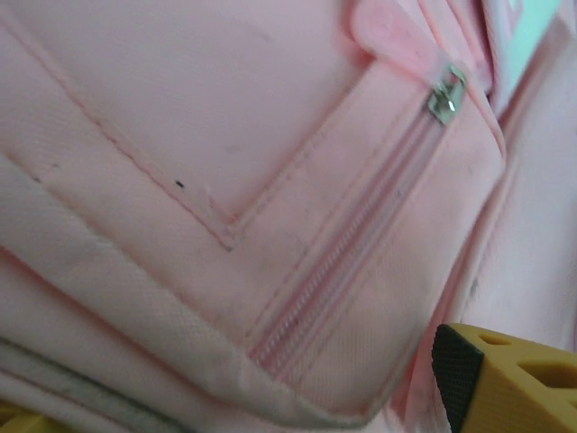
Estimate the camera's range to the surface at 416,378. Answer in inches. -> ~4.1 in
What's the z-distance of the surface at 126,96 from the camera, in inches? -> ~3.0 in
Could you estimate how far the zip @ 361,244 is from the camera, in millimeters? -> ~92 mm
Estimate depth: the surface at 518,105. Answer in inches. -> ~5.5 in
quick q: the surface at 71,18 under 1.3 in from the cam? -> No
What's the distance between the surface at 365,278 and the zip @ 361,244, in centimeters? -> ~0.9 cm
